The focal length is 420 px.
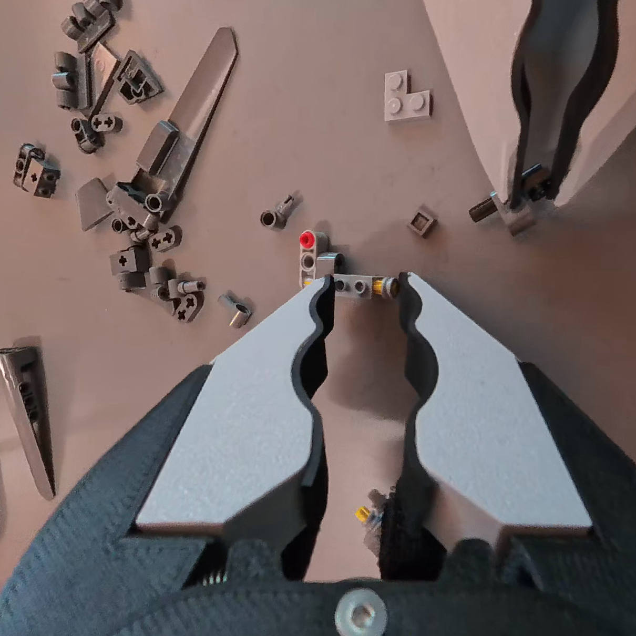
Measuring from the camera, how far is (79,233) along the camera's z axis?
232 millimetres

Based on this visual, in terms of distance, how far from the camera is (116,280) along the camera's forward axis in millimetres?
222

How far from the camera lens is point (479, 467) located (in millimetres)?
68

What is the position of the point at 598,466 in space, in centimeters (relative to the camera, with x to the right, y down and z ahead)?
(4.8, 2.5, 6.5)

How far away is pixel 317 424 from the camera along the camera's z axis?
3.12 inches

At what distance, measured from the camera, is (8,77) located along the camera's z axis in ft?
0.819

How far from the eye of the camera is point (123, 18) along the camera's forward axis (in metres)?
0.208

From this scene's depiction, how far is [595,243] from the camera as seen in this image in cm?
12.2

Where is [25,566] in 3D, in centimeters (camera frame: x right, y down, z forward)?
(-3.9, 3.4, 6.3)

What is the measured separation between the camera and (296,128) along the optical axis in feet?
0.556

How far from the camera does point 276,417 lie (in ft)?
0.268

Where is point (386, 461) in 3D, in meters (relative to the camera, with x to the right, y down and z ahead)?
(0.028, 0.056, 0.159)
